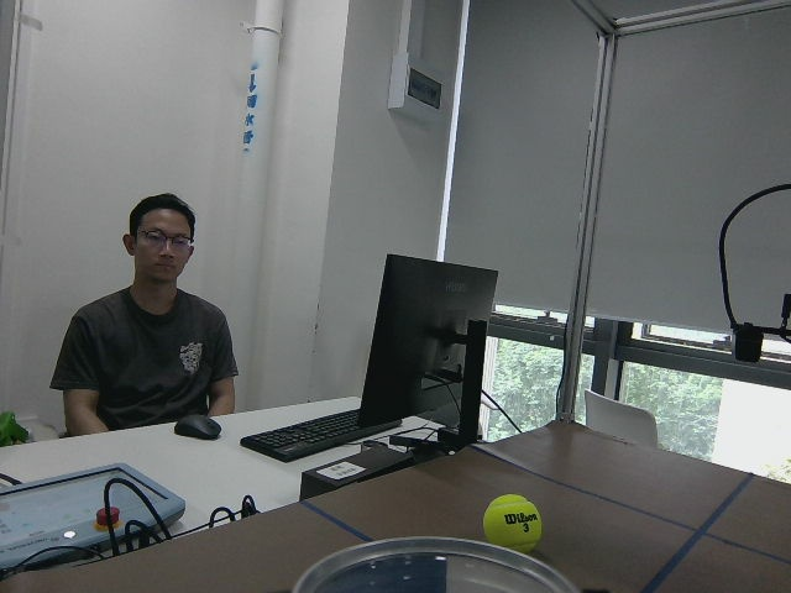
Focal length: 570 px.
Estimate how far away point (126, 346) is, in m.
1.562
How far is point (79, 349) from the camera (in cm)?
150.6
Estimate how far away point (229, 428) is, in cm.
135.2
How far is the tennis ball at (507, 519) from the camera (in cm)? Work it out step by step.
Real span ≈ 6.8 cm
Edge pixels: (485, 513), (542, 530)
Span in pixels = √((542 - 485)² + (530 - 513)²) = 59 px
Depth = focal length · real span / span in pixels = 570 · 6.8 / 59 = 65.7 cm
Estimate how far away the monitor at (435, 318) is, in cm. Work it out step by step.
Real span ≈ 31.5 cm
Edge pixels: (420, 414), (445, 262)
Span in pixels = √((445 - 420)² + (414 - 262)²) = 154 px
Depth = focal length · real span / span in pixels = 570 · 31.5 / 154 = 116.6 cm
